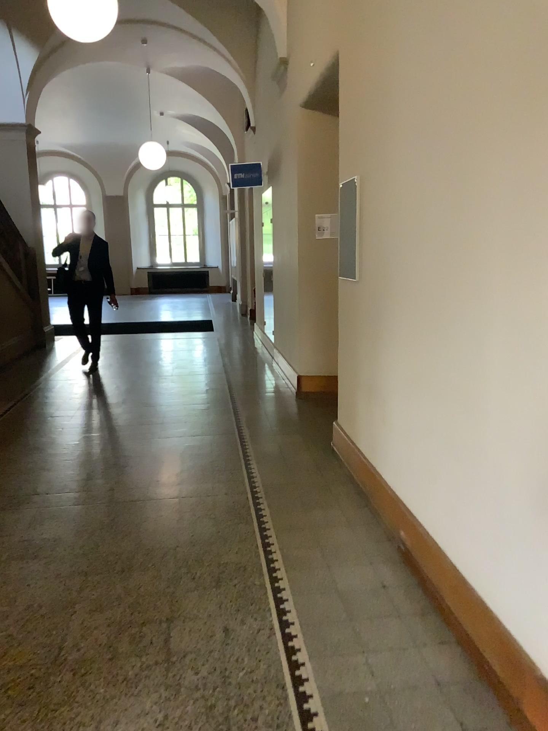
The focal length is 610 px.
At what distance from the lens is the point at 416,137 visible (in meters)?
2.56

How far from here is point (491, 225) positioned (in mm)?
1947

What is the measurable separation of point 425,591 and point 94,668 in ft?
4.35

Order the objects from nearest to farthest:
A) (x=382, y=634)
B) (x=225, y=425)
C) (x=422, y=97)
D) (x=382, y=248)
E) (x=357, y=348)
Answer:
(x=382, y=634) < (x=422, y=97) < (x=382, y=248) < (x=357, y=348) < (x=225, y=425)

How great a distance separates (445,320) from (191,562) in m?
1.58

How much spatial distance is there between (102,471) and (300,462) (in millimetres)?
1309

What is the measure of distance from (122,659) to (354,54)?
10.7 ft

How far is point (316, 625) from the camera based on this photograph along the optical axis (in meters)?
2.33

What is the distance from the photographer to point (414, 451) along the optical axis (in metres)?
2.80

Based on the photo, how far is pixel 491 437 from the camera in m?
2.02

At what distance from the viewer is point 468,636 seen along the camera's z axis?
216 cm

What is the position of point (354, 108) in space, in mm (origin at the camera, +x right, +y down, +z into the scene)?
(480, -1473, 3588)

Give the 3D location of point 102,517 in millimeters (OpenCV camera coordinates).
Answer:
(-928, 870, 3309)

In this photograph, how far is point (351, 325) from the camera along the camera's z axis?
3826mm

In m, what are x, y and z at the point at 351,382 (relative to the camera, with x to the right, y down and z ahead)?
(0.50, 0.16, 3.88)

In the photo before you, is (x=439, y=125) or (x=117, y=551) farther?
(x=117, y=551)

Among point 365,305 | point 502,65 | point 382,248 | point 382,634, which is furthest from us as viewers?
point 365,305

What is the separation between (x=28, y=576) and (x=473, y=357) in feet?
6.99

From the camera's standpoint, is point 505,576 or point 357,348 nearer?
point 505,576

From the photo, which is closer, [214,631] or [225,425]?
[214,631]

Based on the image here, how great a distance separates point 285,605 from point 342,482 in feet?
4.55

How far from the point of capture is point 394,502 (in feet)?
10.1

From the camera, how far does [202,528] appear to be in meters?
3.16
